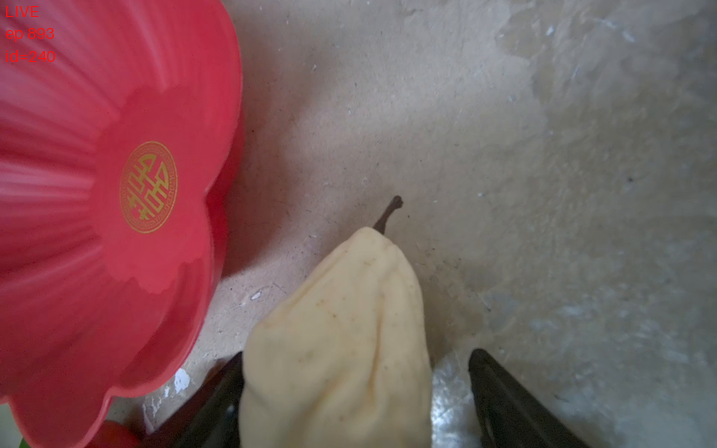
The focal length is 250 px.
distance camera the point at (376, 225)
approximately 12.2 cm

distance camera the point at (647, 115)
approximately 9.1 cm

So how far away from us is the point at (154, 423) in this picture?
approximately 16.8 cm

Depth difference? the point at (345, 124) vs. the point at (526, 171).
approximately 2.7 cm

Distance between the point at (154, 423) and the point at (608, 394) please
approximately 24.9 cm

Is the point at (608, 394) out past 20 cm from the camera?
no

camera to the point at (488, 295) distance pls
approximately 10.6 cm

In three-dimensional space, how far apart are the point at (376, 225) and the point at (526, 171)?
approximately 6.6 cm

